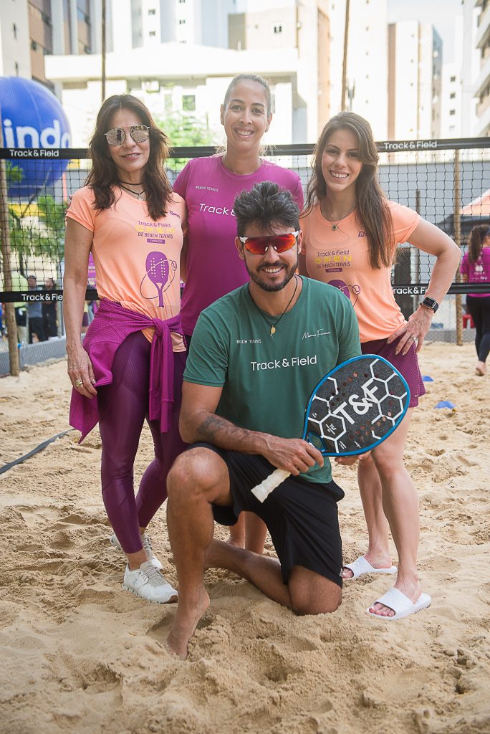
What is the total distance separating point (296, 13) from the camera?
4509 centimetres

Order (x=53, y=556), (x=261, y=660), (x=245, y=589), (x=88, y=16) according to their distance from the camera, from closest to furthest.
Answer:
(x=261, y=660), (x=245, y=589), (x=53, y=556), (x=88, y=16)

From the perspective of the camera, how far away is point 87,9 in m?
38.3

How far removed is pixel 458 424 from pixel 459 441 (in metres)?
0.50

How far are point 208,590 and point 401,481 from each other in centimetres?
92

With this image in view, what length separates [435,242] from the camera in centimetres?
289

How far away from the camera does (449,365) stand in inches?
333

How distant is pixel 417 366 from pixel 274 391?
737 mm

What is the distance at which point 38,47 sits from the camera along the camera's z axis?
3133 centimetres

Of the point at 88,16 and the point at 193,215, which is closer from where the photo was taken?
the point at 193,215

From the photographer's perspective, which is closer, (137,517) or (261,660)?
(261,660)

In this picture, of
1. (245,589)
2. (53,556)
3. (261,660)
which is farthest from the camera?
(53,556)

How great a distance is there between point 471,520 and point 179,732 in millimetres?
2147

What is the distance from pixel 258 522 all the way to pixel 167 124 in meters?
27.1

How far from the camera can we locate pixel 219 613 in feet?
8.26

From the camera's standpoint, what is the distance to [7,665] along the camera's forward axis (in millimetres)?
2229

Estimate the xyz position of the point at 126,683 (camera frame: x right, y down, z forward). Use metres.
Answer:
(-0.37, 0.98, 2.07)

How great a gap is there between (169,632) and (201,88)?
3589 cm

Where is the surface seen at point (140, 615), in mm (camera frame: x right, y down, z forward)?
(-403, 960, 2582)

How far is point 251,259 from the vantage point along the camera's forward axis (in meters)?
2.51

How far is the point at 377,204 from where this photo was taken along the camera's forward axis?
279 cm

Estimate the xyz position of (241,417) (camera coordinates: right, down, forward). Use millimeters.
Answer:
(-15, 195, 2572)
